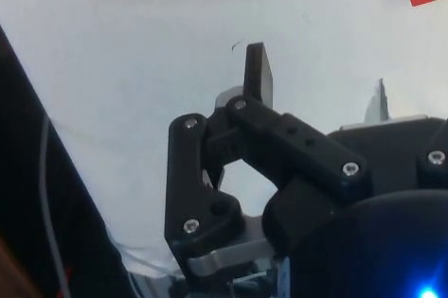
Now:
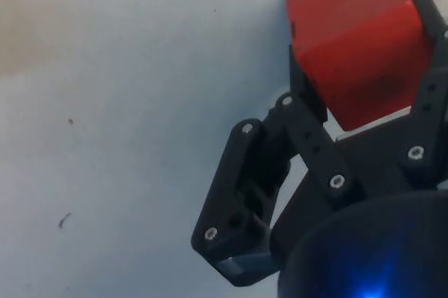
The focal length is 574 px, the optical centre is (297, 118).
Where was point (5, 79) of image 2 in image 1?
out of view
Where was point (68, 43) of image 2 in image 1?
out of view
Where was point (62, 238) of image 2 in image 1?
[228, 57]
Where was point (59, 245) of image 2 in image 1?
[224, 61]
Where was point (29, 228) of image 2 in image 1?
[213, 46]
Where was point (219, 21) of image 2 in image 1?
out of view
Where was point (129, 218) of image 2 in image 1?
[270, 51]
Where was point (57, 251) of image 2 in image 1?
[222, 65]
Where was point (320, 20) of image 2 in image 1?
out of view
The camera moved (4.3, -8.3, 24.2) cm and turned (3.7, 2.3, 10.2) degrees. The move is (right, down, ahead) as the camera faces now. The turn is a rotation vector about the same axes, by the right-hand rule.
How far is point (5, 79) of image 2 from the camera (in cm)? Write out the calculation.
In image 1: out of view, so can't triangulate
Depth by eye: about 28.2 cm
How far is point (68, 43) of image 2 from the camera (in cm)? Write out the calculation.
In image 1: out of view, so can't triangulate
Depth by eye: about 27.2 cm
